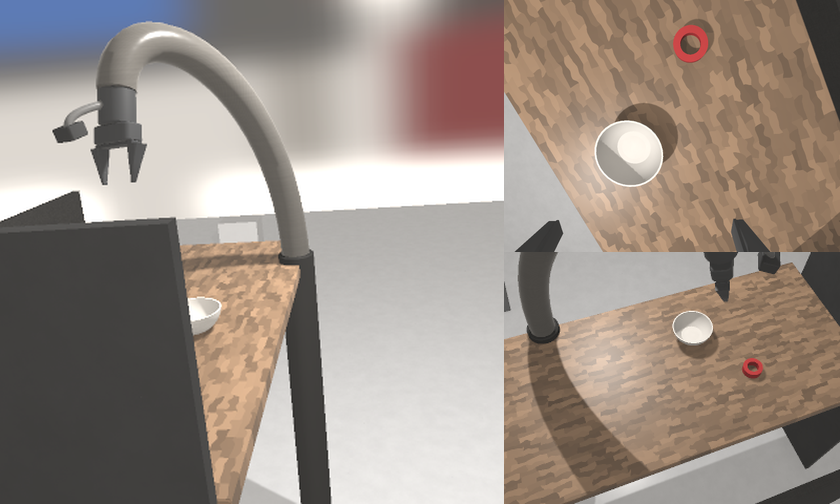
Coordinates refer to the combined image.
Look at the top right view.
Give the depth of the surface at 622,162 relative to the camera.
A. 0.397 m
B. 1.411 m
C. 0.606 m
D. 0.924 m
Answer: A. 0.397 m
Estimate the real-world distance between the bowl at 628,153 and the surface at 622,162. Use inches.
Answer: 0.8 in
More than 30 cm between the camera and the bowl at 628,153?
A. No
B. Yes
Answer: B. Yes
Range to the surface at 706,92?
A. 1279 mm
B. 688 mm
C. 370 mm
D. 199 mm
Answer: C. 370 mm
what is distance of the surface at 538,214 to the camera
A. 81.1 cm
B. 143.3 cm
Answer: B. 143.3 cm
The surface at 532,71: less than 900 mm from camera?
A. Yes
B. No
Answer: A. Yes
